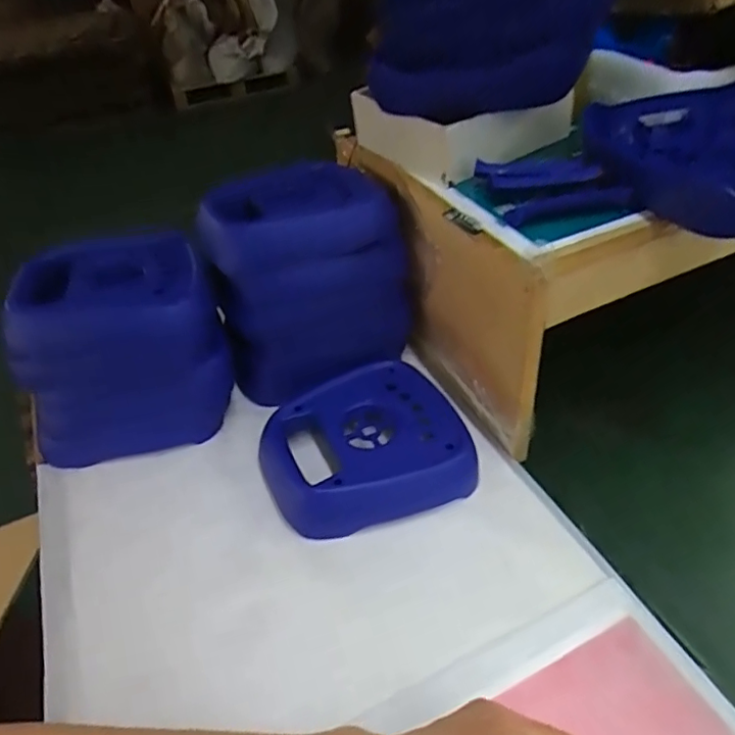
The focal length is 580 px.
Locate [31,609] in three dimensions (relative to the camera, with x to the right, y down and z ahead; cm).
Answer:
(-48.9, 35.2, 84.1)

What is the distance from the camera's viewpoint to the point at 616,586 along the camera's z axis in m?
0.421

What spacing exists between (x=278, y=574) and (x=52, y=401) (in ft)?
0.842

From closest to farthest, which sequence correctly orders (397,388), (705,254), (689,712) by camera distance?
(689,712) < (705,254) < (397,388)

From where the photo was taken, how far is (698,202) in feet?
1.251

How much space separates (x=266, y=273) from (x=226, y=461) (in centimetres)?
17.5

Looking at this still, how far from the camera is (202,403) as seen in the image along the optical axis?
0.555 meters

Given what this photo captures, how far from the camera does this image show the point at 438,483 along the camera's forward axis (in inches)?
18.61

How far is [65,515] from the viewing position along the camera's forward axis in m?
0.520

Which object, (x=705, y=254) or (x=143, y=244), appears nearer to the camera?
(x=705, y=254)

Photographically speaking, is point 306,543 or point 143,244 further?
point 143,244

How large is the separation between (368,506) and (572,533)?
163 mm

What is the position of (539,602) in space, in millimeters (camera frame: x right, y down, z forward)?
(125, 171, 420)

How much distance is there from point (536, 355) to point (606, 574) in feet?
0.559

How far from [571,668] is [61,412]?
46.4cm

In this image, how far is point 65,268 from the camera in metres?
0.519

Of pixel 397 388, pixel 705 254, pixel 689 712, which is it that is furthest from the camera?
pixel 397 388

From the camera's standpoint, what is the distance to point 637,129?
0.504m

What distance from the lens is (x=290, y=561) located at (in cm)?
45.8

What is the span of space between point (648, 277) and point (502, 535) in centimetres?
23.0

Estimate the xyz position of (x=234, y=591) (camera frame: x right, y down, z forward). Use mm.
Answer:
(-105, 176, 454)

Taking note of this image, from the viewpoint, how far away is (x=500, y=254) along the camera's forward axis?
0.424 meters

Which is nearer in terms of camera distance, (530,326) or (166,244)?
(530,326)
